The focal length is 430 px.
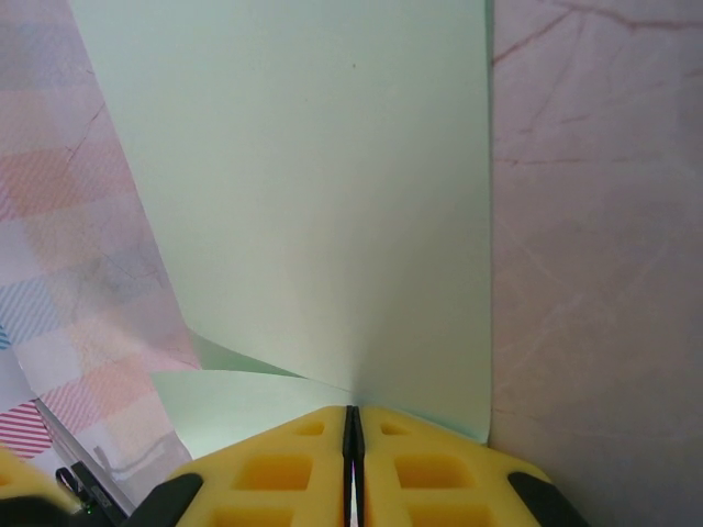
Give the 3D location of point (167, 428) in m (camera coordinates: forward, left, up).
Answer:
(0.201, 0.084, -0.077)

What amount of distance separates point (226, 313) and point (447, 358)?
0.219 ft

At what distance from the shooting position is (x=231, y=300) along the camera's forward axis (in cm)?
11.2

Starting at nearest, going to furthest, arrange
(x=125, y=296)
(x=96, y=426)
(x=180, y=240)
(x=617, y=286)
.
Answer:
1. (x=617, y=286)
2. (x=180, y=240)
3. (x=125, y=296)
4. (x=96, y=426)

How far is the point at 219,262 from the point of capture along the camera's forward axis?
110 millimetres

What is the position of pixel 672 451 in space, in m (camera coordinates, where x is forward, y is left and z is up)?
(0.053, -0.040, -0.023)

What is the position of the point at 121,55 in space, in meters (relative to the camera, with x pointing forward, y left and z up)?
(0.107, 0.056, 0.052)

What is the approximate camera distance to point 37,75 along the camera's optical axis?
0.156 m

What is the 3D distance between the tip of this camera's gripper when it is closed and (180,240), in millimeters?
69

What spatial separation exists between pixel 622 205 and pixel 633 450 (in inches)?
1.29

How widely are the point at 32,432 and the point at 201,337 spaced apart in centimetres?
69.4

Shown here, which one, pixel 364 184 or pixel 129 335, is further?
pixel 129 335

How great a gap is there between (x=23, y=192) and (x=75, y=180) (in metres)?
0.096

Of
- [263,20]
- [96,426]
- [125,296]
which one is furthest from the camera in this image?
[96,426]

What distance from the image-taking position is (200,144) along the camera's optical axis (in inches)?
3.84

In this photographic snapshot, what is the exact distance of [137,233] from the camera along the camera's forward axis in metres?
0.143

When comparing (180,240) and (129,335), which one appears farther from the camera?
(129,335)

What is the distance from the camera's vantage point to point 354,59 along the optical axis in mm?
63

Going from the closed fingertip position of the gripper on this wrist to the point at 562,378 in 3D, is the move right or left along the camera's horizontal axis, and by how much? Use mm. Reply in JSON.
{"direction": "right", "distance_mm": 28}

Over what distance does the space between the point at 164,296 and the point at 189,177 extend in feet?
0.186

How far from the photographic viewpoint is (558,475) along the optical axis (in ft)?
0.213

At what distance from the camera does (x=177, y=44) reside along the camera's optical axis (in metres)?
0.089

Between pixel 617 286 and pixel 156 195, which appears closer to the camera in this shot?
pixel 617 286

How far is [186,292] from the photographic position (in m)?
0.129

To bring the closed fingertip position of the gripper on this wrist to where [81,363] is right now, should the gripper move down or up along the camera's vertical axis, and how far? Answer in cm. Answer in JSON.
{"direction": "down", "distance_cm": 3.2}

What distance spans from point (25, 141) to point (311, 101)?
0.192 meters

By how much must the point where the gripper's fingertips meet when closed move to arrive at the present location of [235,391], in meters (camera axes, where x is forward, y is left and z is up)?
(0.035, 0.034, -0.002)
